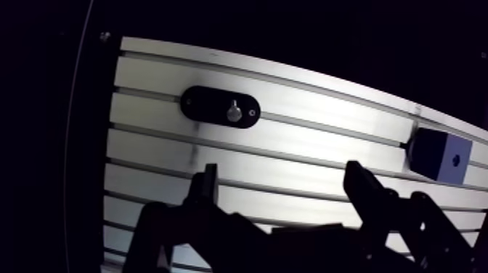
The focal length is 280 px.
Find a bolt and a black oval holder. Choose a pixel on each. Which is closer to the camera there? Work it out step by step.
Bolt: pixel (234, 111), depth ≈ 31.4 cm
Black oval holder: pixel (203, 104), depth ≈ 35.4 cm
Depths: 31.4 < 35.4
Closer to the camera: bolt
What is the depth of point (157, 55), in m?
0.355
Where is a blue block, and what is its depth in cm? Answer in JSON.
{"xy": [433, 151], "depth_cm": 34.7}
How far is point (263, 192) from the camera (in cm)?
38.7
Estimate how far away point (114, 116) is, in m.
0.357
